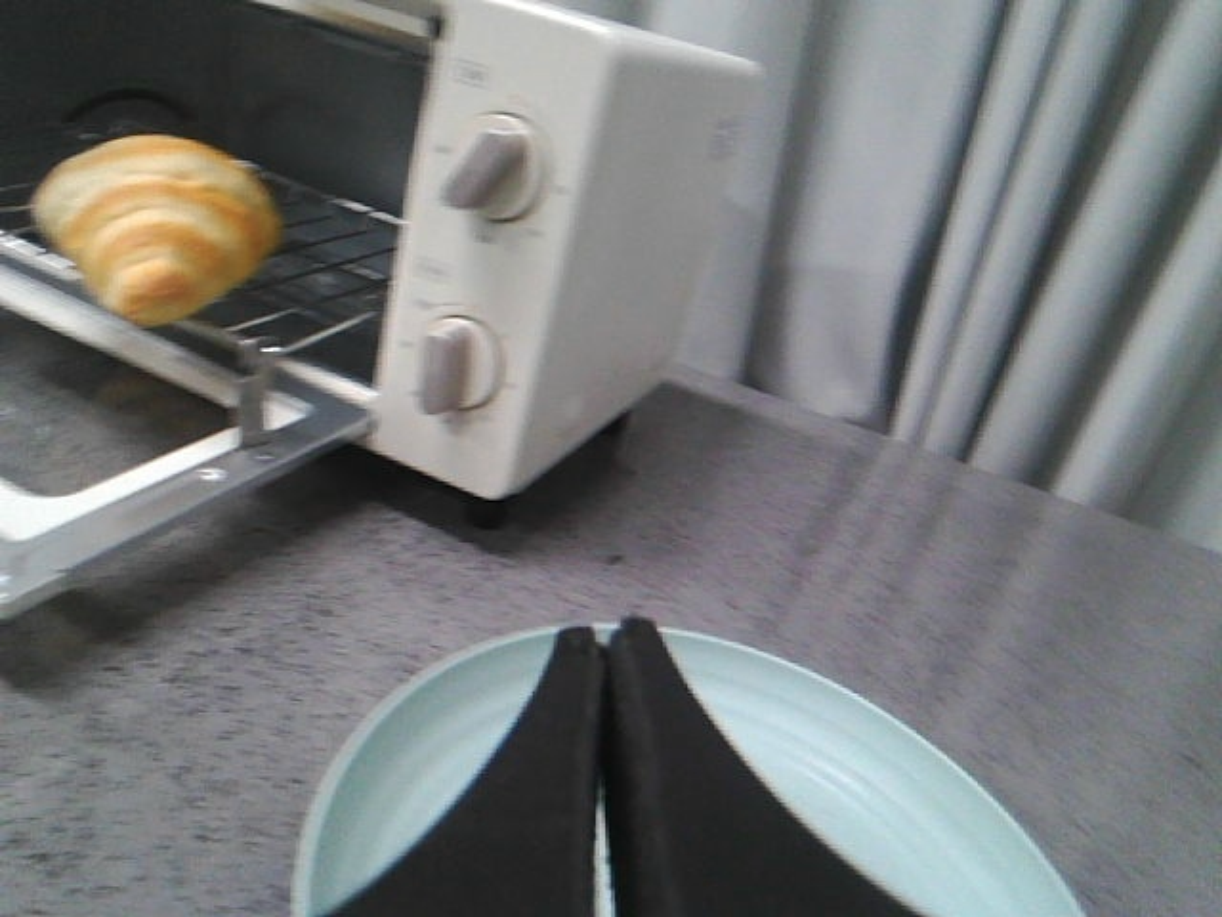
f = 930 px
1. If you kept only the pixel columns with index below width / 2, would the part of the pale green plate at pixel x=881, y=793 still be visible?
no
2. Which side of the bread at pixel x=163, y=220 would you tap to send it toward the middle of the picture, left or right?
left
